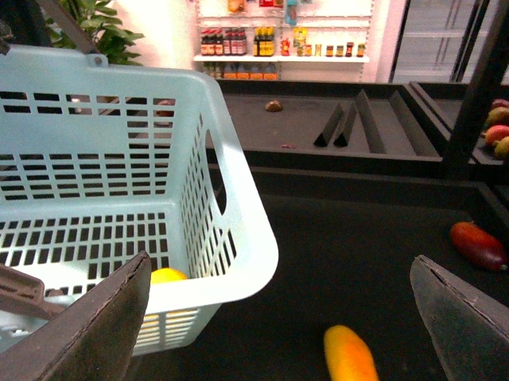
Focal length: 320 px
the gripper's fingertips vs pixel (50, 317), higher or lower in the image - higher
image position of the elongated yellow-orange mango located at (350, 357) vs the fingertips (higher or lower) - lower
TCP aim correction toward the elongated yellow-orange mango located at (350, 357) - 109 mm right; 299 mm down
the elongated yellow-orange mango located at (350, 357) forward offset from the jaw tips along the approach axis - 159 mm
